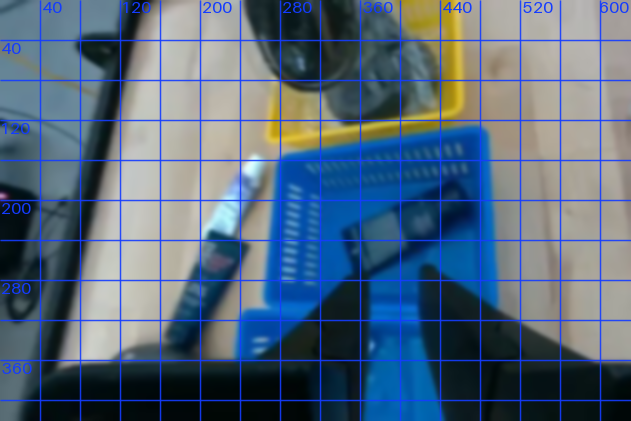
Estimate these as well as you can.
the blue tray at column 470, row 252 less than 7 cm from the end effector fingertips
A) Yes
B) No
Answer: B)
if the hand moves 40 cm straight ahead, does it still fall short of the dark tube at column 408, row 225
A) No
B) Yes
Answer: A)
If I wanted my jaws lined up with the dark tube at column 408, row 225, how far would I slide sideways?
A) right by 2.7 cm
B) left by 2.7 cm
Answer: A)
